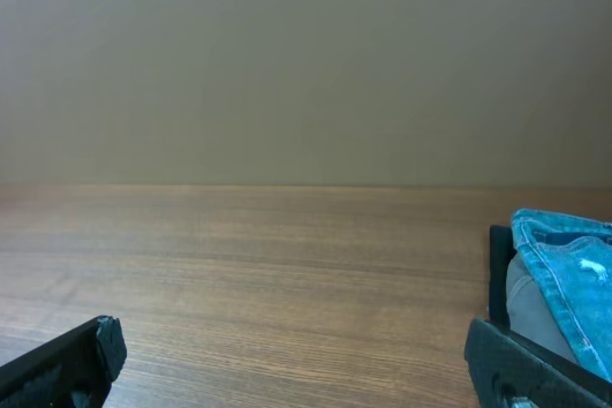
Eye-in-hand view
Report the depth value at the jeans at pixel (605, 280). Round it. Around 0.31 meters
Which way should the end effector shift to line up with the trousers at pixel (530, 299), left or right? Right
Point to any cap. I'd need a view that shows the cap, and this one doesn't.
